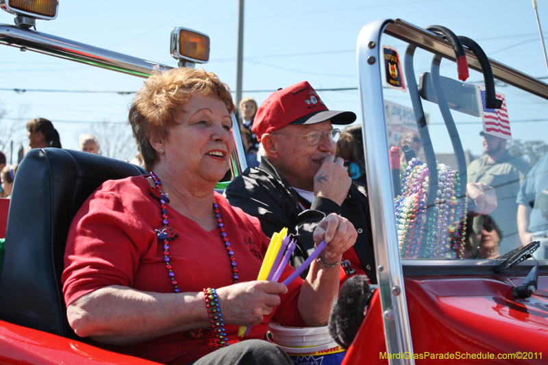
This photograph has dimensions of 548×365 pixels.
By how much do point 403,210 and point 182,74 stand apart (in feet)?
3.33

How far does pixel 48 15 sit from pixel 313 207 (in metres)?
1.35

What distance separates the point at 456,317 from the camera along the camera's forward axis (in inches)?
40.5

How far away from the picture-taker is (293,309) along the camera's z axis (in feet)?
5.84

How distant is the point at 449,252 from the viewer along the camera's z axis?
1.31m

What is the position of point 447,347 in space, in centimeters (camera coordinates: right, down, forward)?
(38, 36, 101)

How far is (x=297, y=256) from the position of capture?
79.7 inches

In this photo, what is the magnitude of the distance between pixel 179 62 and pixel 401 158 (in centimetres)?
146

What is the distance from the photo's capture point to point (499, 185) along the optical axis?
5.08 feet

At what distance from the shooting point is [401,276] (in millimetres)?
1034

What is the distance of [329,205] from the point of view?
6.79 feet

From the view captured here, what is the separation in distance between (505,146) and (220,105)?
1.05 meters

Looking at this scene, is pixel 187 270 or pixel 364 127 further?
pixel 187 270

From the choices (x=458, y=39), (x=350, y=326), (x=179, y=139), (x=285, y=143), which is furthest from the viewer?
(x=285, y=143)

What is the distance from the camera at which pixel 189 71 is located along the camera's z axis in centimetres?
183

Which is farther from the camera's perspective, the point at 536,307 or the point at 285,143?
the point at 285,143

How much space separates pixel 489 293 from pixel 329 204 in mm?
946

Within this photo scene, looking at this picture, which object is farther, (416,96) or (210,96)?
(210,96)

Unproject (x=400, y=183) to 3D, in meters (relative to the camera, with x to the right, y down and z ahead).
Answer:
(0.34, 0.00, 1.26)

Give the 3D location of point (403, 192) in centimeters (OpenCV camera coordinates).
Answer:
(36, 3, 129)

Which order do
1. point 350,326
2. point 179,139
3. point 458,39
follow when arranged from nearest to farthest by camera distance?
point 350,326, point 458,39, point 179,139

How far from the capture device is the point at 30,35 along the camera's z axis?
190cm

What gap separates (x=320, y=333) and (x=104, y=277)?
2.19 ft
